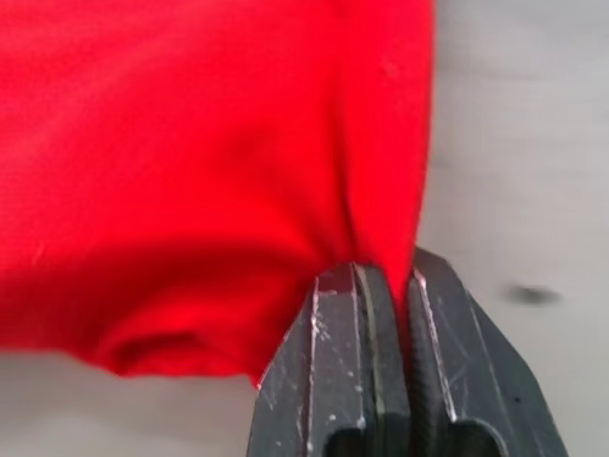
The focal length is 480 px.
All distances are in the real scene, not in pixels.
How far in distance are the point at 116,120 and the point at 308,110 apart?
0.04m

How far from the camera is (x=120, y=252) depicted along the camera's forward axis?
8.3 centimetres

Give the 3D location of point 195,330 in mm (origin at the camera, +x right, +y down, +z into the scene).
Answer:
(-19, 18, 86)

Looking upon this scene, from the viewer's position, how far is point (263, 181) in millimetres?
95

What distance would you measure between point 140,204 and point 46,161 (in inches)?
0.75

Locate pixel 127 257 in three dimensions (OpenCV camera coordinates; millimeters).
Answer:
(-30, 5, 83)

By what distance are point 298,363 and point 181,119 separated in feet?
0.18

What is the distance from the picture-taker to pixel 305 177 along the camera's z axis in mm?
96

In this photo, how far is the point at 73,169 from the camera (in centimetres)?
8.8

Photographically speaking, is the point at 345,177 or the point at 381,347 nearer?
the point at 381,347

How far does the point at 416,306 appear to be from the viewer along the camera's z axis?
0.07m

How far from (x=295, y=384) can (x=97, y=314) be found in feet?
0.14

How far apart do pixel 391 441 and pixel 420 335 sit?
0.047ft

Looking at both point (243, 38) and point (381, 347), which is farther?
point (243, 38)

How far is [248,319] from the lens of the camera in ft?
0.29

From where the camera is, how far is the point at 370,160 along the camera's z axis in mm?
91

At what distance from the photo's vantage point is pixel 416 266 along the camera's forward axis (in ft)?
0.24

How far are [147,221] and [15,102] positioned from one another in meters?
0.04

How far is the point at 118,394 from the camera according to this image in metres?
0.10

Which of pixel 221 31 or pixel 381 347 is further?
pixel 221 31

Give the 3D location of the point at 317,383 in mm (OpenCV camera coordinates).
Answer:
(2, 19, 60)
